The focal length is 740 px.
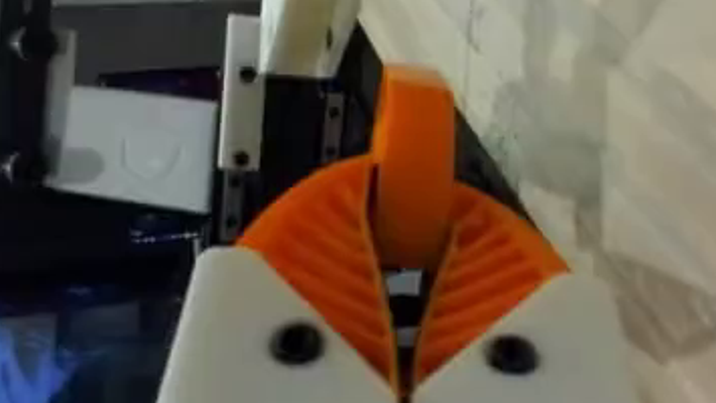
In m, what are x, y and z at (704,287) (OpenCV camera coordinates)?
(0.148, 0.037, 0.313)

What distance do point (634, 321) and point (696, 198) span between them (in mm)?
86

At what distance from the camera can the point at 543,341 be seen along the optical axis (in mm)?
148

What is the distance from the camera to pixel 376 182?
0.621 feet

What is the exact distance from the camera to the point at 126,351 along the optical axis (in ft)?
10.726

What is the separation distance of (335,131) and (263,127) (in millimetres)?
39

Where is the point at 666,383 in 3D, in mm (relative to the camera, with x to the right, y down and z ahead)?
(146, 86, 350)

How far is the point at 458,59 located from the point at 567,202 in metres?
0.192

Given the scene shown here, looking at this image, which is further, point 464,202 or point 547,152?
point 547,152

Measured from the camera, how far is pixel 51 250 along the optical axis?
126.68 inches

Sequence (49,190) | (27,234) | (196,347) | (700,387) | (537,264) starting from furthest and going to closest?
(27,234) → (49,190) → (700,387) → (537,264) → (196,347)

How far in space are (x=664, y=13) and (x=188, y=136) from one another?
0.763 feet

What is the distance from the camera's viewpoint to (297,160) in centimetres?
35.5

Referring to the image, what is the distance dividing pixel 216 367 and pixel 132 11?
3.089 metres

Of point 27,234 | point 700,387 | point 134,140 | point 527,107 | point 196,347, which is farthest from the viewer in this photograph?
point 27,234

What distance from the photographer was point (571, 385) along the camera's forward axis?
138 millimetres

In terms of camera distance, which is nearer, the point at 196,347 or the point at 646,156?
the point at 196,347

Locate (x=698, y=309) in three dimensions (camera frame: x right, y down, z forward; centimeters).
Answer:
(14.8, 4.7, 32.0)

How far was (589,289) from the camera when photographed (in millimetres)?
163

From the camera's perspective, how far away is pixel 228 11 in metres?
3.079

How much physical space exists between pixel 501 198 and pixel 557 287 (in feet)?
1.150

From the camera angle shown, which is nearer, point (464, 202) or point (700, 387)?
point (464, 202)

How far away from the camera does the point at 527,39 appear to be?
451 millimetres
